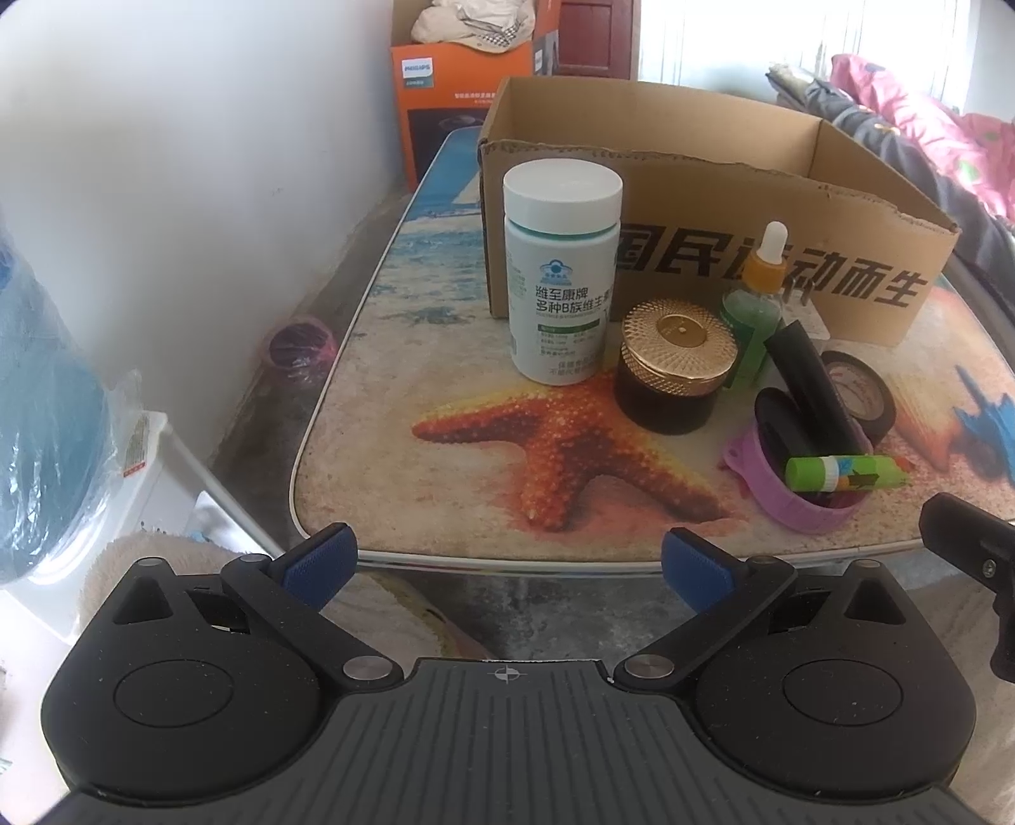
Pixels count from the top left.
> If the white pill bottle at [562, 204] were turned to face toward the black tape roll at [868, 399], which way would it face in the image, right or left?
Right
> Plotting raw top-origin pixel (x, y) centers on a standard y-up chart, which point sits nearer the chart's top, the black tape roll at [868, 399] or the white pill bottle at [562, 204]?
The black tape roll
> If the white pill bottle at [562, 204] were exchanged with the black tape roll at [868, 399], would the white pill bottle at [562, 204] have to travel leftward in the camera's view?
No
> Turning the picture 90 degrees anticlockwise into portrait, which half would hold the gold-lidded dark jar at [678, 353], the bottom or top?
Top
